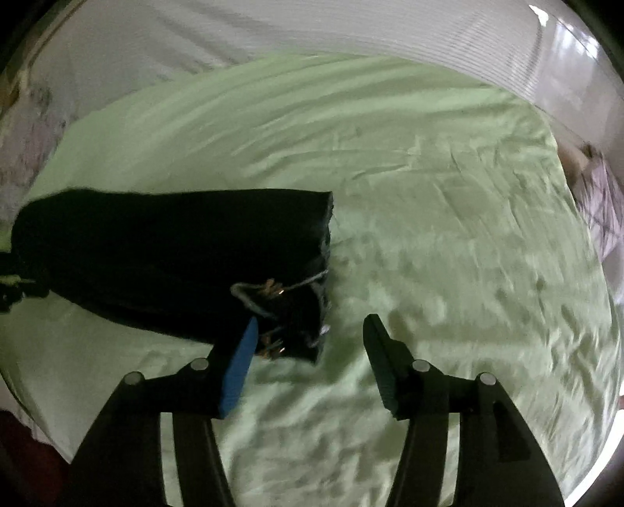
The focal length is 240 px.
Prompt: Which sits closer to the camera, the surface at [396, 129] or the light green bed sheet at [409, 195], in this frame?
Response: The light green bed sheet at [409, 195]

Prompt: In this image, which is closer: the surface at [152, 428] or the surface at [174, 183]?
Response: The surface at [152, 428]

Prompt: Can you tell how far the surface at [141, 342] is from the camera?
Response: 14.9 centimetres

Prompt: Between the surface at [389, 302] and the surface at [284, 438], what's closest to the camera?
Response: The surface at [284, 438]

Prompt: Report the depth value at the surface at [341, 437].
Response: 10.8 centimetres

